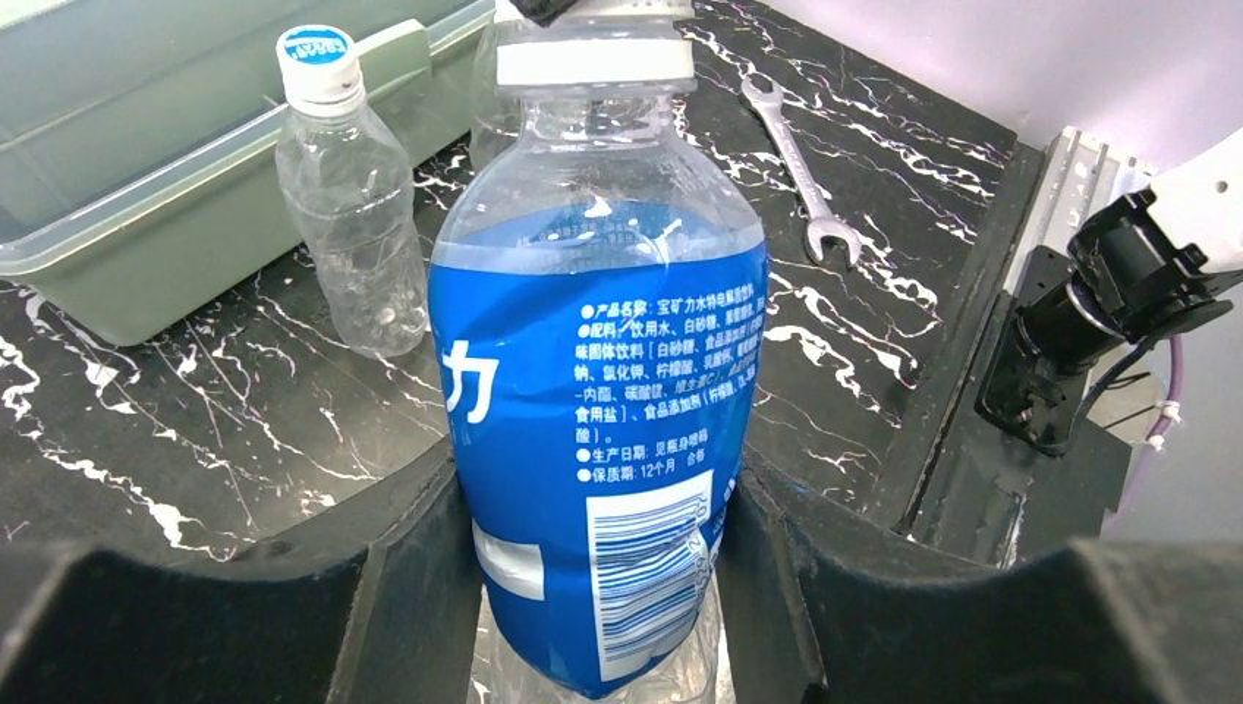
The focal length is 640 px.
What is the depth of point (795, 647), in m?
0.079
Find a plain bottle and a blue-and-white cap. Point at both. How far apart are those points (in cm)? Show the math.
Plain bottle: pixel (343, 162), depth ≈ 27.9 cm
Blue-and-white cap: pixel (317, 52), depth ≈ 24.8 cm
Offset across the image ≈ 3.4 cm
Depth offset = 27.9 − 24.8 = 3.1 cm
Straight-line distance = √(offset across the image² + depth offset²) = √(3.4² + 3.1²) = 4.6 cm
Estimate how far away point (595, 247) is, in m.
0.088
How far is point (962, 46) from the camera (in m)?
0.645
